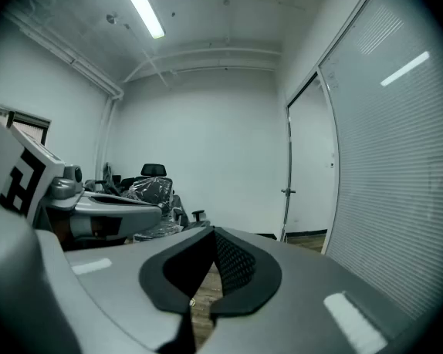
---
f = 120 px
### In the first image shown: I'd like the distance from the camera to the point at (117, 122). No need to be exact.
Roughly 6 feet from the viewpoint.

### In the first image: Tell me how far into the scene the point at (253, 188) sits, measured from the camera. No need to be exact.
6 feet or so.

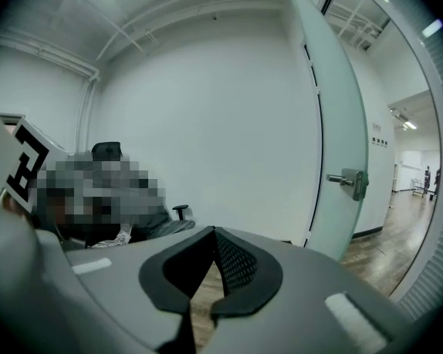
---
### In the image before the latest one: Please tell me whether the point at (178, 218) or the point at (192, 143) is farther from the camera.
The point at (192, 143) is more distant.

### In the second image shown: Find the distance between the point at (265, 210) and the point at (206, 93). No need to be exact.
roughly 4 feet

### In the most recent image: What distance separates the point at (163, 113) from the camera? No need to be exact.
About 4 feet.

